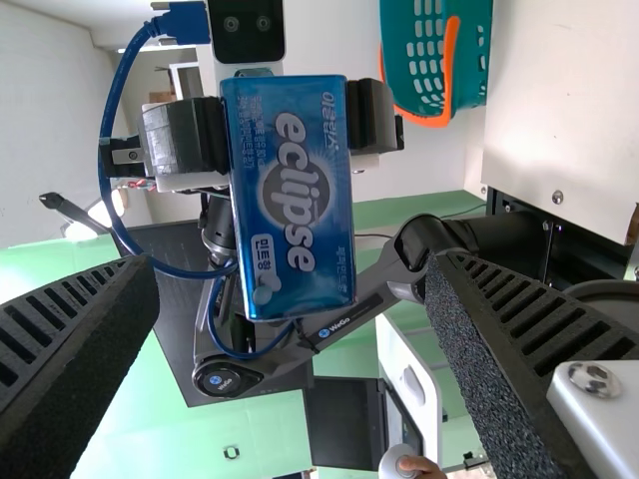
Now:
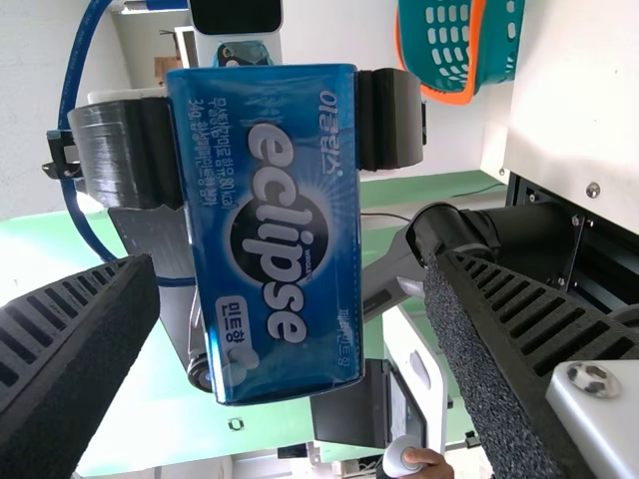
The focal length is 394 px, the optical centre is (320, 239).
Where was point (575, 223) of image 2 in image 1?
[545, 228]
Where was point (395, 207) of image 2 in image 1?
[386, 228]
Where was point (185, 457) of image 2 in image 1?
out of view
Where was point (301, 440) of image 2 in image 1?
[297, 468]
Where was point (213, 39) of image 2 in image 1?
[229, 67]
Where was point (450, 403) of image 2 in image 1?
[445, 416]
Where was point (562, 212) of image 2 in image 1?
[534, 218]
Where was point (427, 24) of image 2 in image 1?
[409, 57]
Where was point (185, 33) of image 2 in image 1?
[179, 69]
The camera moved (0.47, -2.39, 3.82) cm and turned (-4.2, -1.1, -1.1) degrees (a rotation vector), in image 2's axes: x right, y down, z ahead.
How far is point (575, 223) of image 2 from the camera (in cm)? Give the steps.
Same point in image 1: (545, 228)
Lens distortion: small
With the camera's turn undone = (545, 228) rotated by (4.2, 1.1, 1.1) degrees = (557, 203)
Disparity in y = 203 − 223 = -20 px
Pixels from centre = 203 − 239 = -36 px
Depth = (focal length × move down − pixels from centre × move ahead) / disparity = (394 × (-2.39) − (-36) × 3.82) / (-20) = (-941.66 − (-137.52)) / (-20) = -804.14 / (-20) = 40.2 cm
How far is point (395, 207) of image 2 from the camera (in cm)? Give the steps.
Same point in image 1: (386, 228)
Lens distortion: small
With the camera's turn undone = (386, 228) rotated by (4.2, 1.1, 1.1) degrees = (395, 200)
Disparity in y = 200 − 207 = -7 px, too small to triangulate
Depth ≈ 107.0 cm
